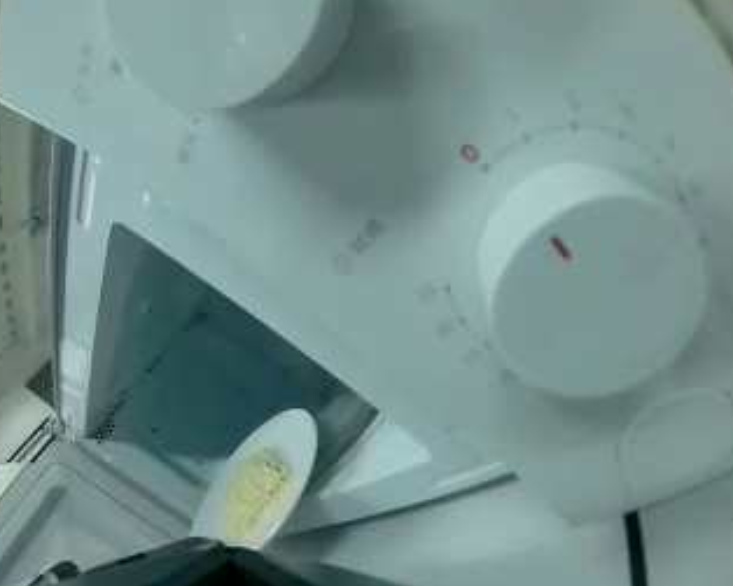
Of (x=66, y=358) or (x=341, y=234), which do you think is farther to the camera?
(x=66, y=358)

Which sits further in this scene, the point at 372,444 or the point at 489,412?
the point at 372,444

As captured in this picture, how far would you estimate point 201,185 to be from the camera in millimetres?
73

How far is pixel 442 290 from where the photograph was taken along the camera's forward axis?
79mm

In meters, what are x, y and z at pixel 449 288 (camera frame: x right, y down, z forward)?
(0.017, -0.001, 0.079)

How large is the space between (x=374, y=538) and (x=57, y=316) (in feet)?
0.848

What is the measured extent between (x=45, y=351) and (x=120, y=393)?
3.418 meters

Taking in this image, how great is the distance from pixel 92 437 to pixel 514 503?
35.9 cm

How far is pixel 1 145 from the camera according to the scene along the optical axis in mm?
1308

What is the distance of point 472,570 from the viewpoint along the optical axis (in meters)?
0.149

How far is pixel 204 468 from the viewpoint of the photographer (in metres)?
0.330

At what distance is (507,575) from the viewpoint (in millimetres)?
135

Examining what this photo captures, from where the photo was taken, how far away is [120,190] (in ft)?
0.363

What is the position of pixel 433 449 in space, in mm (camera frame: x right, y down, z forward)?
(33, 68, 154)

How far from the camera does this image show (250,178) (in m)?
0.072

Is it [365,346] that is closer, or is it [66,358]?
[365,346]
